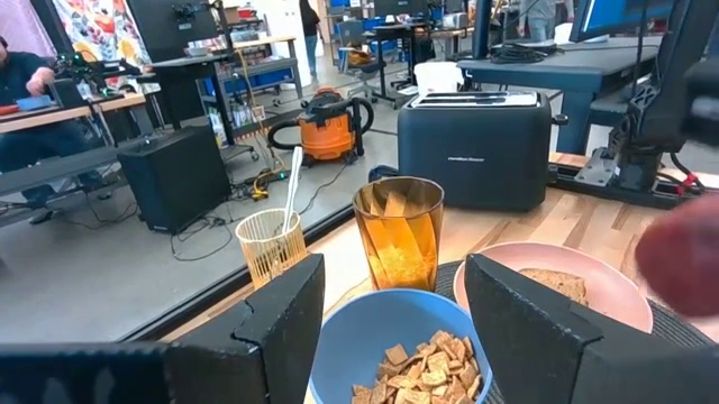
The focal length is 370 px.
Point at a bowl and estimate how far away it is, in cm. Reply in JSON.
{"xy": [390, 318], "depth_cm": 36.8}
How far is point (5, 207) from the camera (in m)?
2.482
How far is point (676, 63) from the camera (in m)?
0.487
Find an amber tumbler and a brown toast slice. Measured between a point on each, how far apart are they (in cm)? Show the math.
Amber tumbler: at (398, 202), depth: about 40.3 cm
Brown toast slice: at (563, 282), depth: about 44.0 cm
Offset across the image: about 22.7 cm
Depth offset = 44.0 - 40.3 = 3.7 cm
Straight-line distance = sqrt(offset across the image^2 + depth offset^2) = sqrt(22.7^2 + 3.7^2) = 23.0 cm
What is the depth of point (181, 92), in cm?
334.3
